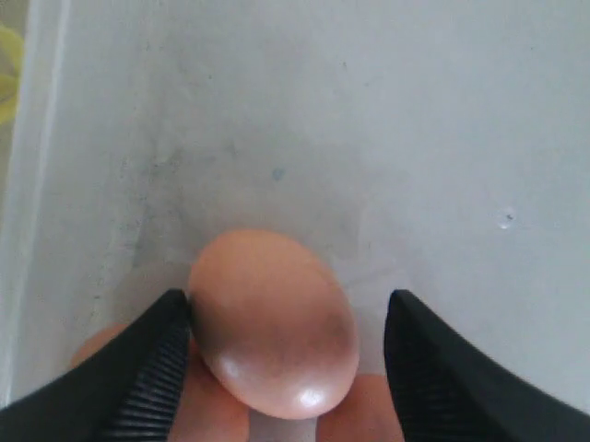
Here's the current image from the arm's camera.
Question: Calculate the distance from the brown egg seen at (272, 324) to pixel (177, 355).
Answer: Around 0.9 in

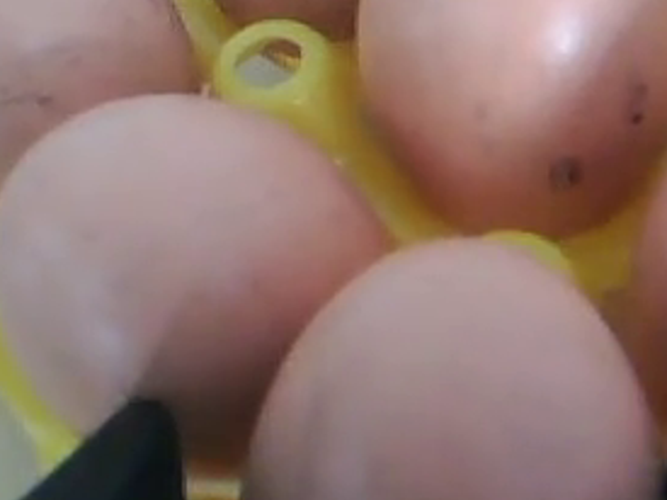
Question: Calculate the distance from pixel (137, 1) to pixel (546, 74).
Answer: Around 2.3 in

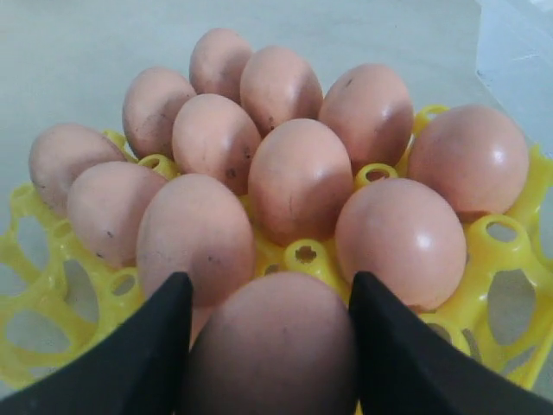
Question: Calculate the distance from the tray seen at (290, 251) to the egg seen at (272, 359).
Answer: Around 2.6 in

